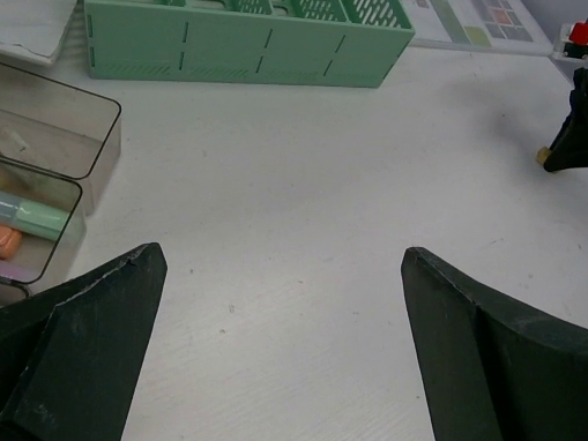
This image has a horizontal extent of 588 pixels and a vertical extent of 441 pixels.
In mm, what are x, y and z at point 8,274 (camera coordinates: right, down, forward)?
(-202, 38, 322)

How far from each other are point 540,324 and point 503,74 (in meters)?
0.67

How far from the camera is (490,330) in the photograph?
3.24 inches

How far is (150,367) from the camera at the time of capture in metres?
0.34

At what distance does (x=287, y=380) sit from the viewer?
36.2 cm

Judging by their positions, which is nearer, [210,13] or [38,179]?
[38,179]

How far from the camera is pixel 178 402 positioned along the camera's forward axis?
331mm

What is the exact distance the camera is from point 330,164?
47.3cm

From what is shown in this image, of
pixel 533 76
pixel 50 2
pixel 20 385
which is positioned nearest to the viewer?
pixel 20 385

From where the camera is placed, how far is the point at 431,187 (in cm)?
50.4

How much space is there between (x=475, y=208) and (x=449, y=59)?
0.24 m

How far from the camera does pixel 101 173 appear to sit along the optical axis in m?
0.35

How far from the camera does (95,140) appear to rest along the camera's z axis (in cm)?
40.1

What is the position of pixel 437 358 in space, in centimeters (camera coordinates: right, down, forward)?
(3.6, 3.4, 11.4)

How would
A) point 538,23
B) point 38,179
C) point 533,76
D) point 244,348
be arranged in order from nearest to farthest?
point 38,179 < point 244,348 < point 533,76 < point 538,23

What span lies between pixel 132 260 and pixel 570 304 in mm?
508

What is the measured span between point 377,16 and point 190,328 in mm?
416

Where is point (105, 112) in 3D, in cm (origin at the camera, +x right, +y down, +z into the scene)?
(-15.3, -8.8, 36.5)

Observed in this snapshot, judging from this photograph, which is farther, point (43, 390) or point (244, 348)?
point (244, 348)

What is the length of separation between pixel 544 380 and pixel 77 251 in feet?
1.17

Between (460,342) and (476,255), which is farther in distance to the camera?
(476,255)

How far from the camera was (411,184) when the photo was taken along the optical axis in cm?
49.7
